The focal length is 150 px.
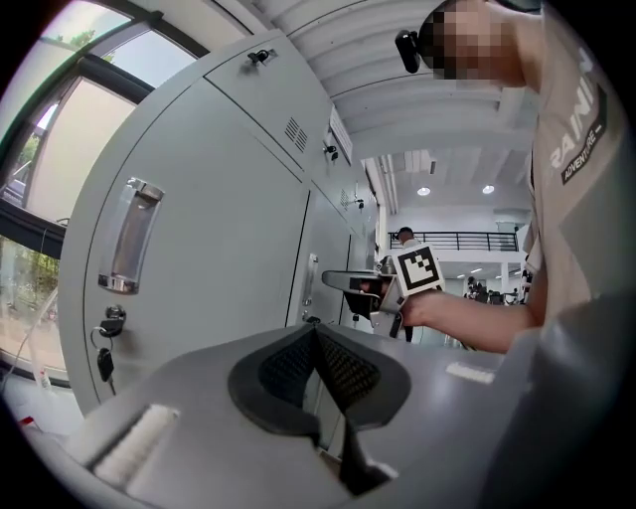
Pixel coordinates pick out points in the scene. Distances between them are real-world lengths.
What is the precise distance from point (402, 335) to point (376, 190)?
600.8 cm

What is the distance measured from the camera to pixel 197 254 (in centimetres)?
14.6

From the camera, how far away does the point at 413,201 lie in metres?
5.727

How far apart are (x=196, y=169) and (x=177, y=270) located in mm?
118

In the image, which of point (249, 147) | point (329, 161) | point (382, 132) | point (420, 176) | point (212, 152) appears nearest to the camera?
point (212, 152)

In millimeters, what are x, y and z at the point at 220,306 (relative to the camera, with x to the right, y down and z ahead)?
(-123, 69, 168)

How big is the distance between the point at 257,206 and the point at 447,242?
752.2cm

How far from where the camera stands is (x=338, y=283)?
253 millimetres

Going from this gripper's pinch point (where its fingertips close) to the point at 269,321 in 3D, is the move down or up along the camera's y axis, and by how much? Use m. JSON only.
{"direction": "down", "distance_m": 0.065}

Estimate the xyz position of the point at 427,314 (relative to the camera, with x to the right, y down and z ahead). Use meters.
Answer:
(0.174, 0.096, 0.192)

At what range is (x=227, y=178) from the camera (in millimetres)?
170

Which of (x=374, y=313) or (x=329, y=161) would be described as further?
(x=329, y=161)

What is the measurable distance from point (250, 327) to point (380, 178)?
224.17 inches

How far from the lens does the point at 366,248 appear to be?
2.642 feet

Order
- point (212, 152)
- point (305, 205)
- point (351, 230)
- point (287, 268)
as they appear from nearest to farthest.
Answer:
point (212, 152) → point (287, 268) → point (305, 205) → point (351, 230)

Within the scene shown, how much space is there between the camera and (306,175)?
0.321m

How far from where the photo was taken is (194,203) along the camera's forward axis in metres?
0.139

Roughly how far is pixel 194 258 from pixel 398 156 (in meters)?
5.713

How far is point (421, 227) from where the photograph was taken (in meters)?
5.728

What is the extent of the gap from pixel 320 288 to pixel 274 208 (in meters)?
0.221

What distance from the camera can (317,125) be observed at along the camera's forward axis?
357mm

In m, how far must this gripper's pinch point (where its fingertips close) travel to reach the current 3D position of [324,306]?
0.296

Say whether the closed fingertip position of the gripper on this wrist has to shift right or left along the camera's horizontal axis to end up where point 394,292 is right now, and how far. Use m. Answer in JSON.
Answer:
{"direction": "right", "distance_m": 0.105}

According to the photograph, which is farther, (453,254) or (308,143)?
(453,254)

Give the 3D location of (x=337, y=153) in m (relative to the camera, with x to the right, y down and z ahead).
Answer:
(0.060, -0.283, 0.378)

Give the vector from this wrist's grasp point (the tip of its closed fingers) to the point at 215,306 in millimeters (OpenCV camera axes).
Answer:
(-135, 14, 53)
